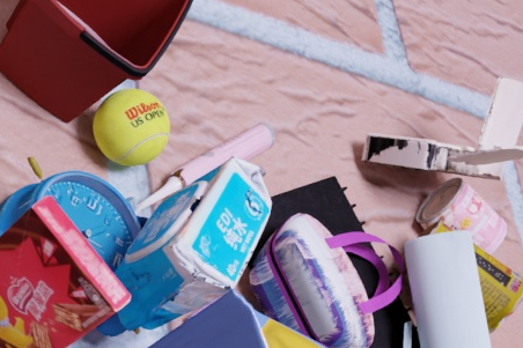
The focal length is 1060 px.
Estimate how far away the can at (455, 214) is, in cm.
115.0
